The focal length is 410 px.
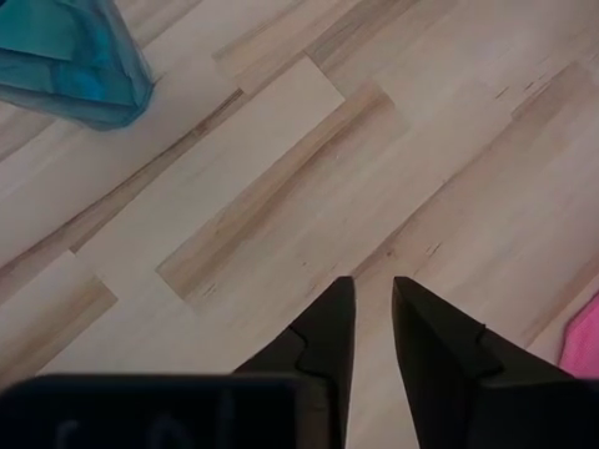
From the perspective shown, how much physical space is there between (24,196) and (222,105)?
5.46 inches

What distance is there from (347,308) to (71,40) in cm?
16.8

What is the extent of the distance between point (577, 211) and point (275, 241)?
238mm

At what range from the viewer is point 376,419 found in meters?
0.29

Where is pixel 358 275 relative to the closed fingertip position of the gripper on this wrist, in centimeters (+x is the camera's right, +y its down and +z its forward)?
(2.3, 1.6, 18.0)

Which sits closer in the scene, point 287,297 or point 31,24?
point 31,24

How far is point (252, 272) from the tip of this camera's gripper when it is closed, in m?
0.18

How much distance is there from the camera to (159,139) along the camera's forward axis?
0.28 metres

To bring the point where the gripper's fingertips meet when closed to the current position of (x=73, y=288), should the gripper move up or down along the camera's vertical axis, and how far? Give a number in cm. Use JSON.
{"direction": "down", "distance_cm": 2.2}

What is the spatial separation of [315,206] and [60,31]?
0.17 meters

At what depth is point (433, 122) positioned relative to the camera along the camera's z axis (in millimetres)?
291

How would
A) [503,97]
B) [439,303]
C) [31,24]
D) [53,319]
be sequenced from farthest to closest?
1. [503,97]
2. [53,319]
3. [31,24]
4. [439,303]

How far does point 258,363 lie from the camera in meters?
0.06

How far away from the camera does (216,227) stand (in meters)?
0.28

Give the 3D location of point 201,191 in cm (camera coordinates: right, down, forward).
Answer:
(-6.5, -2.2, 28.0)

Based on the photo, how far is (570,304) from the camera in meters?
0.30

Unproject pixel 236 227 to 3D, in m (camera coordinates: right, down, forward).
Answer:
(-0.042, 0.002, 0.281)

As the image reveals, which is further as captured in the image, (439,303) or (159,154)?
(159,154)

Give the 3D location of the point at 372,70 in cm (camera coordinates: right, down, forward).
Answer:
(5.3, -11.1, 28.8)

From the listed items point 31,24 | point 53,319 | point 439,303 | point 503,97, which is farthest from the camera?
point 503,97

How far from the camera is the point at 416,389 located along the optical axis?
83 millimetres

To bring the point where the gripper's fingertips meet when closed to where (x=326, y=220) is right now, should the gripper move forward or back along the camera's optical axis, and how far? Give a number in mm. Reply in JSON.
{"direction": "forward", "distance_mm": 178}

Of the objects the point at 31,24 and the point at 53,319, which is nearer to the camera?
the point at 31,24

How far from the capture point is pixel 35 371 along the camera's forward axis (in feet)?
0.90

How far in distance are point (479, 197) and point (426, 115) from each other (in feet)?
0.24

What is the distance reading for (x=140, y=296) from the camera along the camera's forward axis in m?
0.28

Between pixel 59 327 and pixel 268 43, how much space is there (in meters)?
0.23
